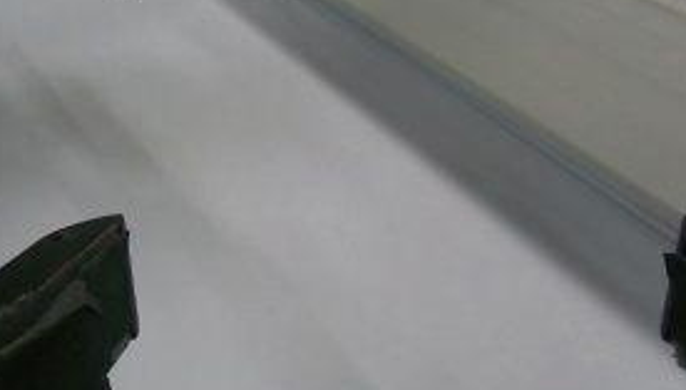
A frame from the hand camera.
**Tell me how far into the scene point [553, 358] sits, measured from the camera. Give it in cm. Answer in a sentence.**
The camera is separated from point [553, 358] by 18.7 centimeters.

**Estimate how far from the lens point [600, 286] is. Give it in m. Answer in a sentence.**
Point [600, 286] has a depth from the camera of 0.204 meters.

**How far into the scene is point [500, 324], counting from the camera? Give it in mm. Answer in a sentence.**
Relative to the camera, point [500, 324] sits at a depth of 196 millimeters.

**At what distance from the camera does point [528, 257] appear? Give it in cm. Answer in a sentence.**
Relative to the camera, point [528, 257] sits at a depth of 21.4 centimeters.

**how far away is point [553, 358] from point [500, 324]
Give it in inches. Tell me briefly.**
Straight-line distance, point [500, 324] to point [553, 358]: 0.8 inches.

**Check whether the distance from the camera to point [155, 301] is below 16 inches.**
Yes

